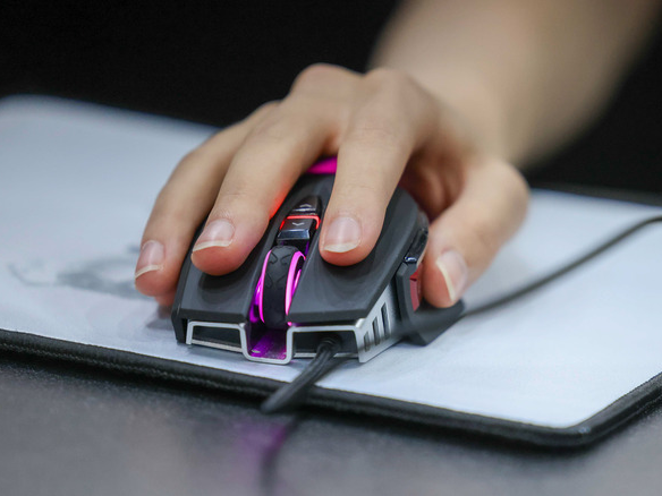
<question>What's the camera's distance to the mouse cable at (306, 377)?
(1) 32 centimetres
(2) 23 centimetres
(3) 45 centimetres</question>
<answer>1</answer>
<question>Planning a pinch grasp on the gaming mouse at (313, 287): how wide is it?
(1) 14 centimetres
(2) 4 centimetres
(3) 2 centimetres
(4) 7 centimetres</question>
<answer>4</answer>
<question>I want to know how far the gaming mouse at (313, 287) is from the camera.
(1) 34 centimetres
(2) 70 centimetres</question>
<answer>1</answer>
